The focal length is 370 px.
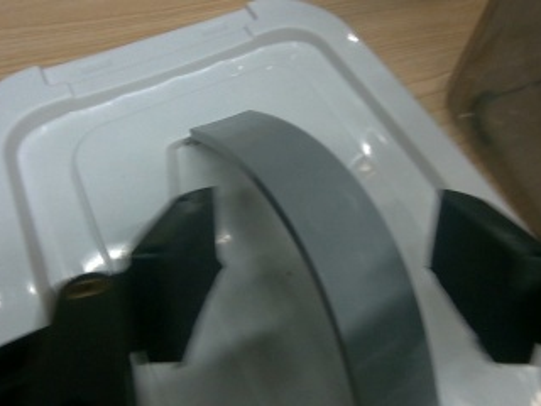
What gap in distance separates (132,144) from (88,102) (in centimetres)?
2.9

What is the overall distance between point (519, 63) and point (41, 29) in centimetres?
23.7

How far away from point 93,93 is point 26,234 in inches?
2.52

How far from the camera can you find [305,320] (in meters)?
0.125

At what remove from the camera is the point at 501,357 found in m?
0.073

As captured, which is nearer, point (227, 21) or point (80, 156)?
point (80, 156)

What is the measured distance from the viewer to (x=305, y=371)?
0.119 metres

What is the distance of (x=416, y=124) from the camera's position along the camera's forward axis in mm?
158

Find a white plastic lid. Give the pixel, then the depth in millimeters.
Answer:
(26, 170), 146 millimeters

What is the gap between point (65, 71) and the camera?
0.164 meters

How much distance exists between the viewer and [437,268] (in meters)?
0.095

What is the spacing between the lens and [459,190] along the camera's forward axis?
0.147 meters

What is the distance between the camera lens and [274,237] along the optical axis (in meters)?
0.137

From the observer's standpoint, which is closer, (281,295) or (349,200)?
(349,200)

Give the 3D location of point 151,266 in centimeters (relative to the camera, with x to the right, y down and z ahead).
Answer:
(-2.2, 1.2, 6.9)

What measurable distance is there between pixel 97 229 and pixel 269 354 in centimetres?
7.6

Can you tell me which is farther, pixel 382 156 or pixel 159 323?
pixel 382 156

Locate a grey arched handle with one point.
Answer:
[315, 193]

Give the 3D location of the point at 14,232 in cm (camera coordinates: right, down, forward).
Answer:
(-9.0, 1.0, 13.4)
